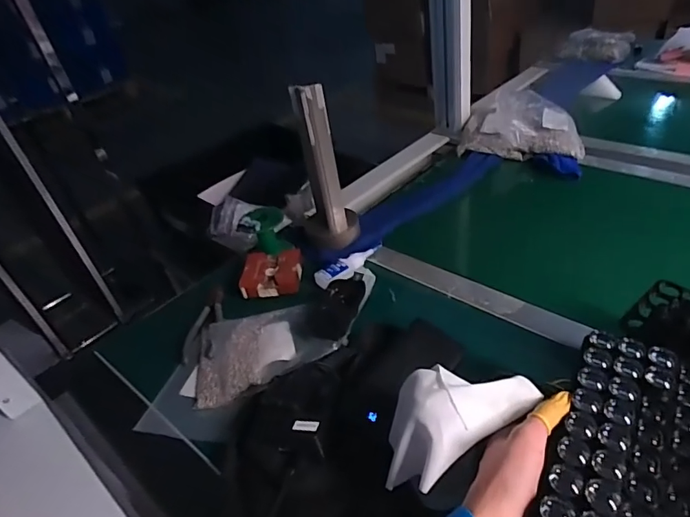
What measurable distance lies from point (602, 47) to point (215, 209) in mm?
1044

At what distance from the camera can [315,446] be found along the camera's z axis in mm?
461

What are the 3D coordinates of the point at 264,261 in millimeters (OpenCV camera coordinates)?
(-116, 4, 711)

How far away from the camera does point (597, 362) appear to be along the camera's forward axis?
38.3 cm

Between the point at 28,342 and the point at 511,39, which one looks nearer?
the point at 28,342

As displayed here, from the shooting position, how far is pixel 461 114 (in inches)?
39.52

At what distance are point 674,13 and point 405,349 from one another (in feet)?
8.01

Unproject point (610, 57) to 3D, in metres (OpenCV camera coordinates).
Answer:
(0.679, -0.514, 1.157)

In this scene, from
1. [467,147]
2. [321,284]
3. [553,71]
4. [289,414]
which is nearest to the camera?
[289,414]

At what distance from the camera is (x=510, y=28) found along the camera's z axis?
2.26m

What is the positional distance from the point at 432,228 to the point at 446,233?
4.5 cm

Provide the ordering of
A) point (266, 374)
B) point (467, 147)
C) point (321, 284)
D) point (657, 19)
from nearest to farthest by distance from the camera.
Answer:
point (266, 374) < point (321, 284) < point (467, 147) < point (657, 19)

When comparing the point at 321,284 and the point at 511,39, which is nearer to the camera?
the point at 321,284

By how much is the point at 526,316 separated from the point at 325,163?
34.7 centimetres

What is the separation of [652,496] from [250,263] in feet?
1.81

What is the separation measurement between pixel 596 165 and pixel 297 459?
71.4 cm

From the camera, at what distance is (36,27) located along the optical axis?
953mm

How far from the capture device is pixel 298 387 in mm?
501

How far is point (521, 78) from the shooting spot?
122.8cm

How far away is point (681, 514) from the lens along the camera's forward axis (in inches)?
11.48

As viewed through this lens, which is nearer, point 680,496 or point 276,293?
point 680,496

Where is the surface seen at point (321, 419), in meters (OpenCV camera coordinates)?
(-0.022, 0.159, 0.471)

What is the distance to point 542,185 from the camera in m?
0.91
